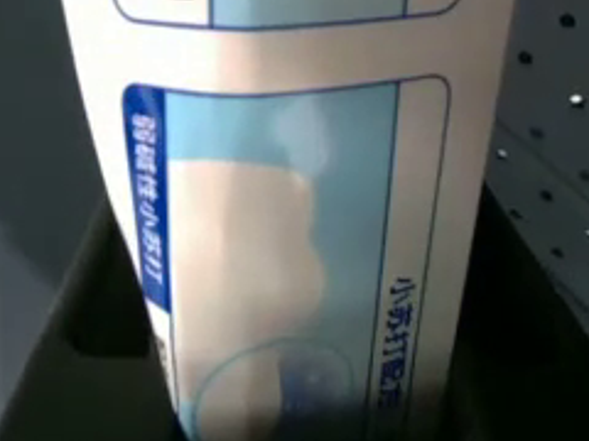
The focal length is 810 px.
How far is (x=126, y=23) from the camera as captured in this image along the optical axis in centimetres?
5.8

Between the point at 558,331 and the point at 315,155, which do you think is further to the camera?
the point at 558,331

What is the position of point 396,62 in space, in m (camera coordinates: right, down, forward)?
(0.008, -0.012, 0.060)

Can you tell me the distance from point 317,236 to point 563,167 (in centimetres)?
29.2

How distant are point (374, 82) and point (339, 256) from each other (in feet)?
0.050

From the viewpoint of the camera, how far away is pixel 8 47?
1.077ft

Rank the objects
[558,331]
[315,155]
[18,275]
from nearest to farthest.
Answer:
[315,155] < [558,331] < [18,275]

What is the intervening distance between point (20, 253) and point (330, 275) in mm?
257

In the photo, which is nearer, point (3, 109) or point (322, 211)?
point (322, 211)

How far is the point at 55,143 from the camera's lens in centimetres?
32.1

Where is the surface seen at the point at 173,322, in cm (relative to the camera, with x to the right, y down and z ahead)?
(-1.1, 0.9, 7.0)

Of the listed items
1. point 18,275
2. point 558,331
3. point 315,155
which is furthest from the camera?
point 18,275

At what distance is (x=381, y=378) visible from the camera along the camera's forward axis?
7.6 centimetres

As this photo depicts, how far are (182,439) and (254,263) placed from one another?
2.1cm

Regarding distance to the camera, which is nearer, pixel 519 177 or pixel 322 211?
pixel 322 211

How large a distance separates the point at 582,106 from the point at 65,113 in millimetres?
206

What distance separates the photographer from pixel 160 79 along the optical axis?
0.195 ft

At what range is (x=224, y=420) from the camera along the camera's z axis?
7.4cm

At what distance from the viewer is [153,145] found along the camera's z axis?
0.063m

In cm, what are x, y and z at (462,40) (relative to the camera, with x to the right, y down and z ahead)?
(1.3, -1.4, 6.2)

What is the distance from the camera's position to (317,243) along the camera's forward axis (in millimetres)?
66

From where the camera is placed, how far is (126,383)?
7.7cm
